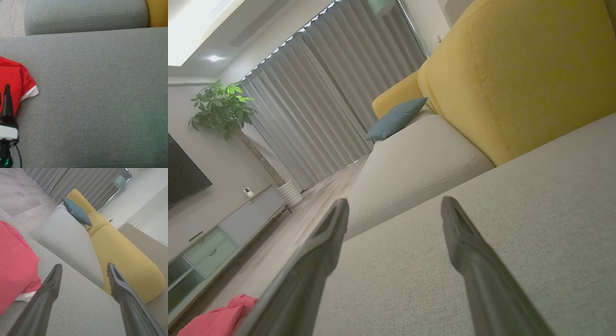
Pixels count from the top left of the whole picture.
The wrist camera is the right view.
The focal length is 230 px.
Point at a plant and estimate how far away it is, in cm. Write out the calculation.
Pixel: (224, 107)
Opposite edges: (193, 128), (244, 95)
Size in the image = √((244 - 193)² + (128 - 95)²) = 61 px
Real size ≈ 77.9 cm
Depth = focal length × real size / size in the image = 230 × 77.9 / 61 = 293.7 cm
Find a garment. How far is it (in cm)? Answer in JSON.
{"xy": [219, 320], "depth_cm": 40.0}
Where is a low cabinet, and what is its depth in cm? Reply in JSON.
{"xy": [200, 251], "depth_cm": 199.0}
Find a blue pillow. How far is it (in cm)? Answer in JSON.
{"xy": [395, 119], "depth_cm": 173.4}
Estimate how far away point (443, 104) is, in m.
1.230
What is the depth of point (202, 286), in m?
1.883
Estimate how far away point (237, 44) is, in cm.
324.7
